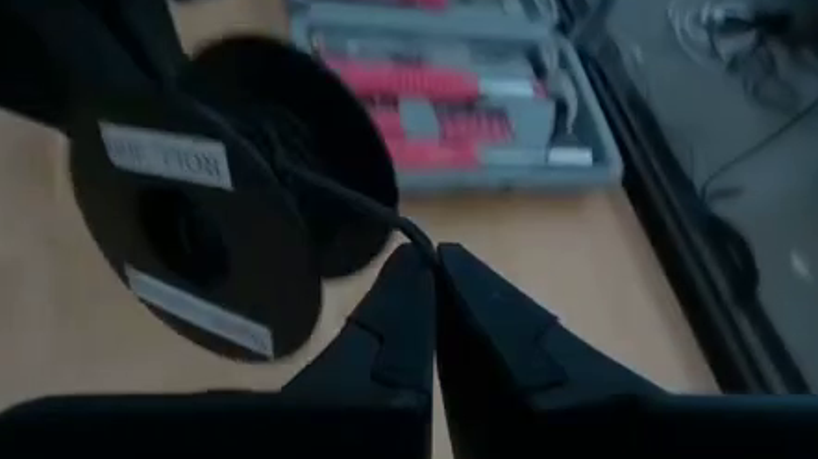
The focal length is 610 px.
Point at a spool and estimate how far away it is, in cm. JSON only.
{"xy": [219, 239], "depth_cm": 15.2}
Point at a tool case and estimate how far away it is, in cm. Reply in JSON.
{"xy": [426, 15], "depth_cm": 40.6}
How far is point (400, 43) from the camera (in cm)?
39.3
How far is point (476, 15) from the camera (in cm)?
42.0
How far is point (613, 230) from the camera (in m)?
0.38
